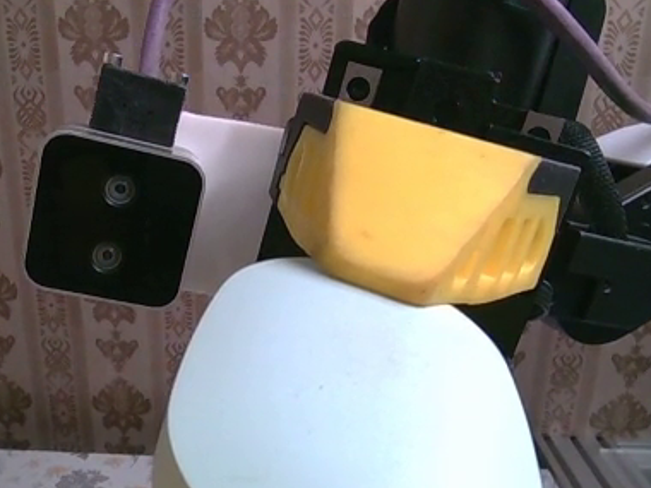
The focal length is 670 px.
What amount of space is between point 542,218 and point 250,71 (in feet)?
1.839

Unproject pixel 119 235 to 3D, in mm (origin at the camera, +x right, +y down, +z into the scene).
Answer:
(-53, -2, 169)

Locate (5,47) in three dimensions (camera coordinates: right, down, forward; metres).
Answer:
(-0.311, -0.192, 0.636)

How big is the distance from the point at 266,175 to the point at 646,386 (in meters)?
0.691

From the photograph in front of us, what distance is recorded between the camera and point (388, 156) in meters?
0.105

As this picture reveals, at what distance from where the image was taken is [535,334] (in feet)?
2.384

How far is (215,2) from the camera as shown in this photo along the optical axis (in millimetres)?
633

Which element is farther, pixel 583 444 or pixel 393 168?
pixel 583 444

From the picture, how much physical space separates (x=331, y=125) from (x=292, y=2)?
56.4 centimetres

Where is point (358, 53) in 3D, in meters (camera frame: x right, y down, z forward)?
(0.008, -0.048, 0.175)

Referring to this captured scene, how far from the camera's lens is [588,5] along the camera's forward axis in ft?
0.815

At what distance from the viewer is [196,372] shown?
2.75 inches

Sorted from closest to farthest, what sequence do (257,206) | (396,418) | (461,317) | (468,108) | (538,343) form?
(396,418), (461,317), (468,108), (257,206), (538,343)

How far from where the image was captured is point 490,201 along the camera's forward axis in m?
0.102

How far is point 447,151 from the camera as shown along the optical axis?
0.107 m

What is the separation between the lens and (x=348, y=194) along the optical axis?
9.9cm

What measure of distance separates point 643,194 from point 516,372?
510 millimetres

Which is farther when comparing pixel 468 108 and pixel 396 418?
pixel 468 108

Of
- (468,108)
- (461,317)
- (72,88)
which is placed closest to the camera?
(461,317)

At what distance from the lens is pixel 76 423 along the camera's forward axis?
0.749m

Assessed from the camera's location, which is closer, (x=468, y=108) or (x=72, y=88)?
(x=468, y=108)

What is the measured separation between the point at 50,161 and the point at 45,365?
63.9 cm

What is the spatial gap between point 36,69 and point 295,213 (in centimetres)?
61.1
